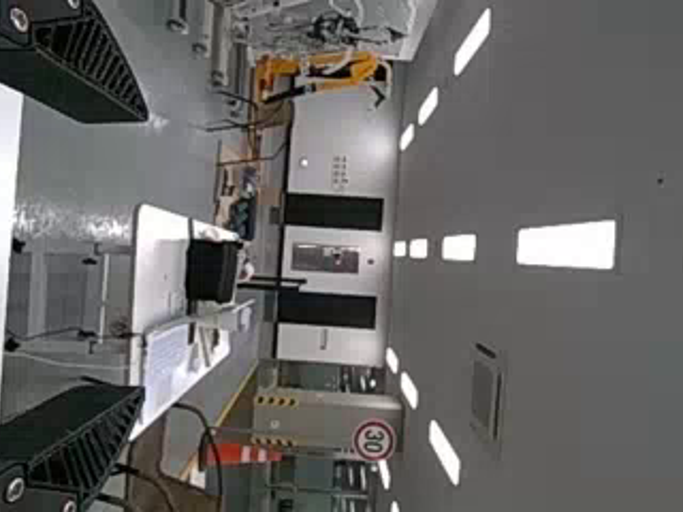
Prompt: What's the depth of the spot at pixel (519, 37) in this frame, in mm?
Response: Roughly 3897 millimetres

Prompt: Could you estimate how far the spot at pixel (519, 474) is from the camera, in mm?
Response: Roughly 3422 millimetres

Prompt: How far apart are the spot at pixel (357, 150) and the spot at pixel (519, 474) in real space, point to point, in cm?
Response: Roughly 647.4 centimetres

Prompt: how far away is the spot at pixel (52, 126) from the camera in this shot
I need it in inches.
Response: Roughly 77.7 inches

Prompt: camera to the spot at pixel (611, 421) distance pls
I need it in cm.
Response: Roughly 245.8 centimetres

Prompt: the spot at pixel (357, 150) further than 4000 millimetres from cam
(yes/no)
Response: Yes

